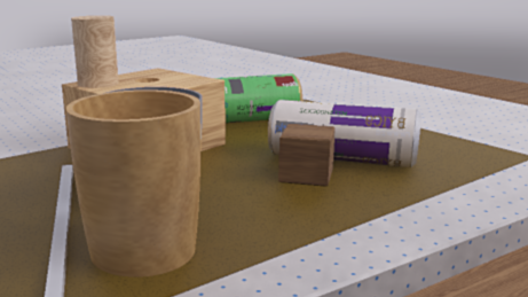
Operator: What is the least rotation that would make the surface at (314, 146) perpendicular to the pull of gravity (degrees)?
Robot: 89°
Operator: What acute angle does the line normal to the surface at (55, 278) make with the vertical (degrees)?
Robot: 0°
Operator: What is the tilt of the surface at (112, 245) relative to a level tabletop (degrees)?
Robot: 84°
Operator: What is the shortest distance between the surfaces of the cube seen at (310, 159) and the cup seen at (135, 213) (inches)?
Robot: 4.7 inches
